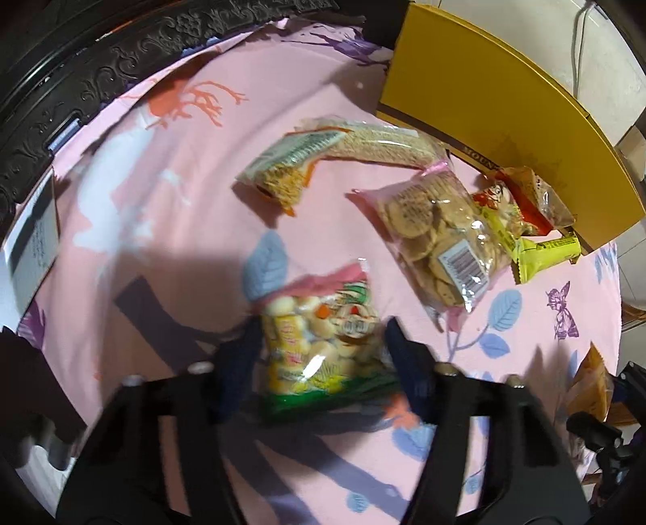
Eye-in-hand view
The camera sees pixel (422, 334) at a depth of 13.0 cm.
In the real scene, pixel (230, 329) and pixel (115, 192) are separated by 15.1 cm, point to point.
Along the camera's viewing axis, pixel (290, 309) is 11.2 cm out.
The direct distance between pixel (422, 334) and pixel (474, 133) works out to 17.4 cm.
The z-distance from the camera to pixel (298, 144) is 13.8 cm.
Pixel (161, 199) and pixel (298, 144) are 9.2 cm apart.
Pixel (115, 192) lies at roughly 14.4 cm from the camera.
